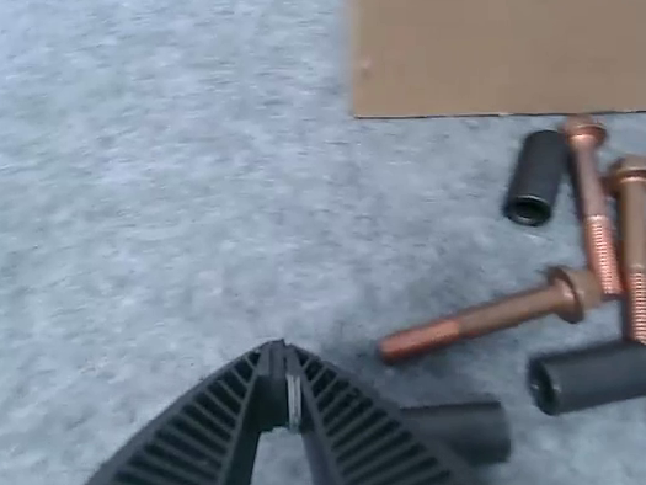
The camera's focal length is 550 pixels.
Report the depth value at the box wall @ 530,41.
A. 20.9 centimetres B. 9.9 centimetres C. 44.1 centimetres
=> A. 20.9 centimetres
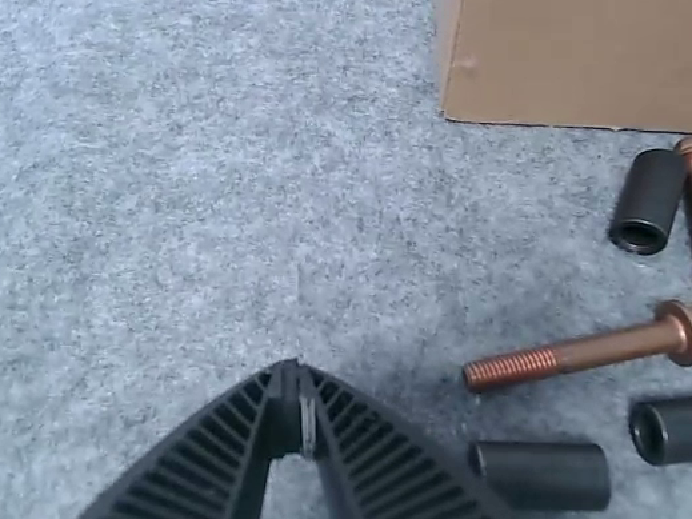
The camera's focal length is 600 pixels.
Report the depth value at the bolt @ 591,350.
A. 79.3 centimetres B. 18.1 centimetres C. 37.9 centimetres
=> B. 18.1 centimetres
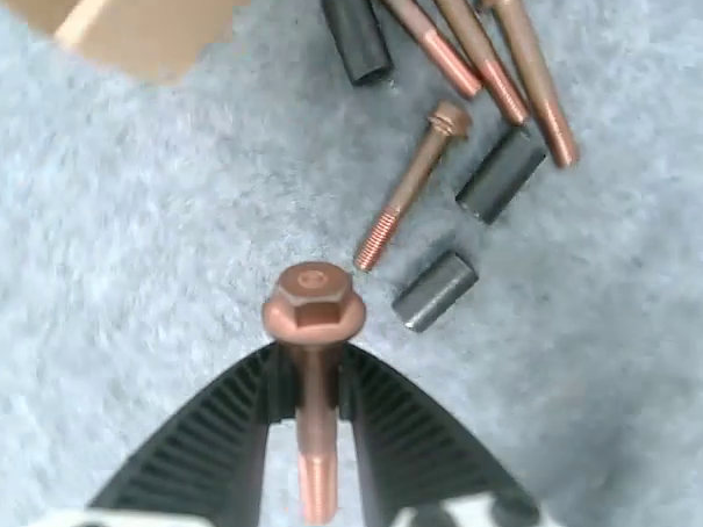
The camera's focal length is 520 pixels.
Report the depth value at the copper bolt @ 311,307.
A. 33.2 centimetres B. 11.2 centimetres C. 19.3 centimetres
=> B. 11.2 centimetres
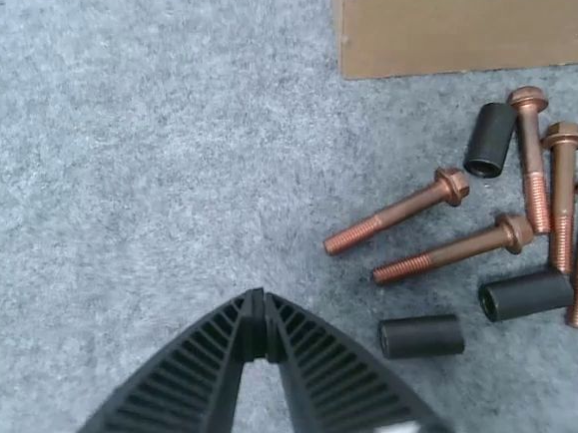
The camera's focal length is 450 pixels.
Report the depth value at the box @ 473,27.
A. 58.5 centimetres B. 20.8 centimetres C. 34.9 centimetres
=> B. 20.8 centimetres
